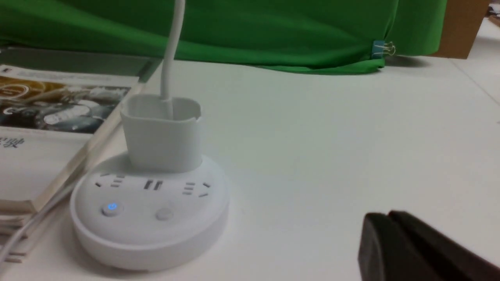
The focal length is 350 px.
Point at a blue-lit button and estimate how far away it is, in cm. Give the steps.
Position in the image: (111, 208)
Edge pixels: (101, 209), (122, 209)
Apparent size = 122 - 101 = 21 px
True size: about 1.6 cm
Depth = focal length * true size / apparent size = 350 * 1.6 / 21 = 26.7 cm
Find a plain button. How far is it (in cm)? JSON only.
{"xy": [164, 214], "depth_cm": 28.5}
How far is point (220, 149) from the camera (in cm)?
41.5
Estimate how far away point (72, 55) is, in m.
0.622
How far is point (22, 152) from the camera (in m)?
0.326
